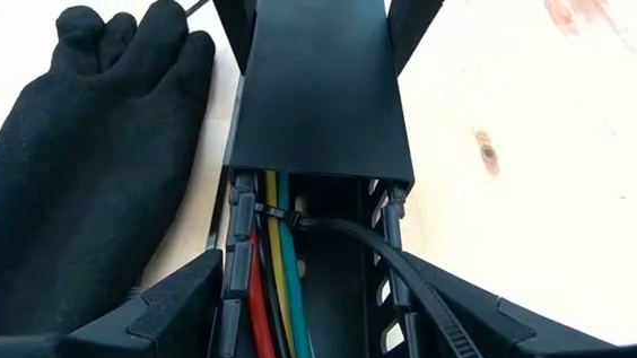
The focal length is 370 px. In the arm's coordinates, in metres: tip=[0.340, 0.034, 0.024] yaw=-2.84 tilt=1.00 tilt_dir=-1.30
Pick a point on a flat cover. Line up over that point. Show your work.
Flat cover: pixel (319, 90)
Spot straight below the gripper: (306, 291)
Error right in the image: about 0.001 m
Error up in the image: about 0.048 m
Image right, in the arm's axes = (cos(yaw), sin(yaw)) = (cos(-2.84), sin(-2.84)) = (-0.955, -0.297)
Image up, in the arm's axes = (-sin(yaw), cos(yaw)) = (0.297, -0.955)
Move = error right * image right + error up * image up = 0.001 * (-0.955, -0.297) + 0.048 * (0.297, -0.955) = (0.013, -0.046) m
Goal = tip + move = (0.340, 0.034) + (0.013, -0.046) = (0.353, -0.012) m
Distance to move = sqrt(0.013^2 + (-0.046)^2) = 0.048 m
Lined up already (within 0.02 m)? 0.048 >= 0.02, so no
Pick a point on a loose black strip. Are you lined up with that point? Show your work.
Loose black strip: pixel (427, 293)
Spot straight below the gripper: (306, 291)
Error right in the image: about 0.023 m
Error up in the image: about -0.016 m
Image right, in the arm's axes = (cos(yaw), sin(yaw)) = (cos(-2.84), sin(-2.84)) = (-0.955, -0.297)
Image up, in the arm's axes = (-sin(yaw), cos(yaw)) = (0.297, -0.955)
Move = error right * image right + error up * image up = 0.023 * (-0.955, -0.297) + (-0.016) * (0.297, -0.955) = (-0.027, 0.008) m
Goal = tip + move = (0.340, 0.034) + (-0.027, 0.008) = (0.313, 0.042) m
Distance to move = sqrt((-0.027)^2 + 0.008^2) = 0.028 m
Lined up (within 0.02 m)? 0.028 >= 0.02, so no
